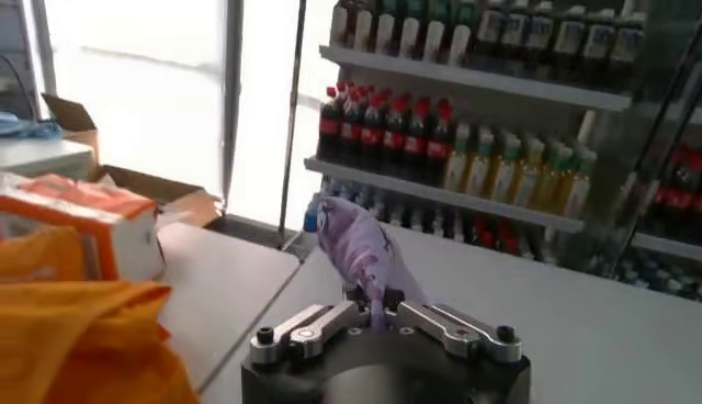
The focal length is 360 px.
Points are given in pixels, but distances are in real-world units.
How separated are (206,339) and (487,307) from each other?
34.1cm

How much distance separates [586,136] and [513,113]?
0.869 ft

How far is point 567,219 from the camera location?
3.522 ft

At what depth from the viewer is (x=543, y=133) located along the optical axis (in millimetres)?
1296

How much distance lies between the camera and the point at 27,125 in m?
0.821

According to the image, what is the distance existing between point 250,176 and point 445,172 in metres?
1.253

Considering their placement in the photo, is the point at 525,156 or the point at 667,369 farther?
the point at 525,156

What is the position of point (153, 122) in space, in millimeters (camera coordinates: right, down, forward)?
(-1171, -504, 2123)

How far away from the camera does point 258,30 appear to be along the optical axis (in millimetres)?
1785

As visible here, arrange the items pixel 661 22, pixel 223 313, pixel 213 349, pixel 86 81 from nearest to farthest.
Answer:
1. pixel 213 349
2. pixel 223 313
3. pixel 661 22
4. pixel 86 81

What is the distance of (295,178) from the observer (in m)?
1.746

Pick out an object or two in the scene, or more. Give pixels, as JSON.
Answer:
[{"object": "shirt", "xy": [362, 247]}, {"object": "orange-and-white box", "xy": [94, 221]}]

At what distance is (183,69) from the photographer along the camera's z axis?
196.6cm

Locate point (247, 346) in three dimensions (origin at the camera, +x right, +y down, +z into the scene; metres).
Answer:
(-0.098, 0.130, 0.339)

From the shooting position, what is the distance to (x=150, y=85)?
6.722 feet

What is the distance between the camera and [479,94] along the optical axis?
1.334 m

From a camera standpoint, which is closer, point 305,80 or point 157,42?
point 305,80

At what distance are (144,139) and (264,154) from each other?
81.1cm
